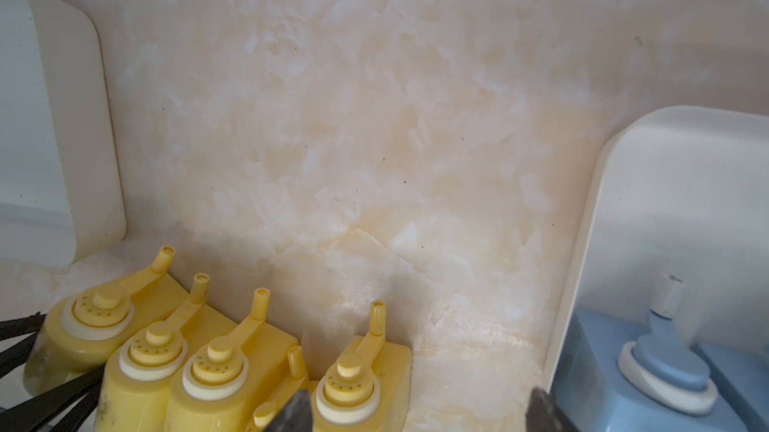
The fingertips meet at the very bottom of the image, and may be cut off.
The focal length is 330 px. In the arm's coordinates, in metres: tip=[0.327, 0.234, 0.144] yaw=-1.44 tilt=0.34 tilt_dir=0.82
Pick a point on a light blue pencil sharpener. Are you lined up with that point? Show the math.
Light blue pencil sharpener: pixel (633, 386)
Going straight down, the gripper lands at: (465, 265)
Gap right in the picture ≈ 0.080 m
Gap up in the picture ≈ -0.024 m
Picture right, in the arm's axes = (cos(yaw), sin(yaw)) = (cos(-1.44), sin(-1.44)) = (0.130, -0.991)
Picture up, in the arm's axes = (-sin(yaw), cos(yaw)) = (0.991, 0.130)
Move = gap right × picture right + gap up × picture up = 0.080 × (0.130, -0.991) + (-0.024) × (0.991, 0.130) = (-0.013, -0.082) m
Target = tip + move = (0.327, 0.234) + (-0.013, -0.082) = (0.314, 0.152) m
Distance to move = √((-0.013)² + (-0.082)²) = 0.083 m
Lined up (within 0.02 m)? 0.083 ≥ 0.02, so no
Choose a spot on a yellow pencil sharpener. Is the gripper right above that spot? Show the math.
Yellow pencil sharpener: pixel (97, 318)
Going straight down, the gripper lands at: (465, 265)
Gap right in the picture ≈ -0.223 m
Gap up in the picture ≈ -0.028 m
Picture right, in the arm's axes = (cos(yaw), sin(yaw)) = (cos(-1.44), sin(-1.44)) = (0.130, -0.991)
Picture up, in the arm's axes = (-sin(yaw), cos(yaw)) = (0.991, 0.130)
Move = gap right × picture right + gap up × picture up = -0.223 × (0.130, -0.991) + (-0.028) × (0.991, 0.130) = (-0.057, 0.217) m
Target = tip + move = (0.327, 0.234) + (-0.057, 0.217) = (0.270, 0.451) m
Distance to move = √((-0.057)² + 0.217²) = 0.224 m
Lined up (within 0.02 m)? 0.224 ≥ 0.02, so no
